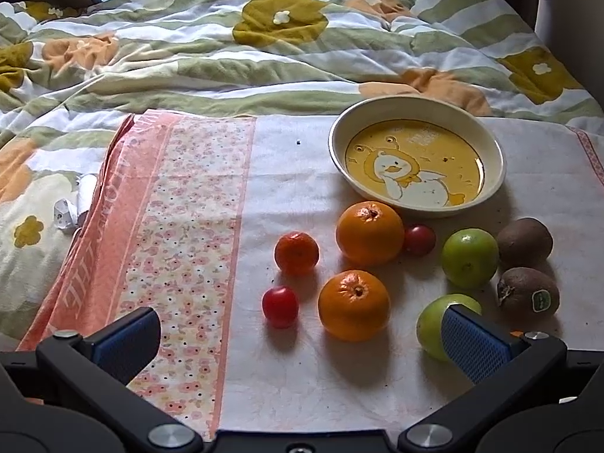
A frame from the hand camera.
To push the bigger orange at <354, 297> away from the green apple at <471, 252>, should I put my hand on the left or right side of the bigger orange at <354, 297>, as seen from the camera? right
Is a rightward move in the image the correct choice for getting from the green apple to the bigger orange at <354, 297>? no
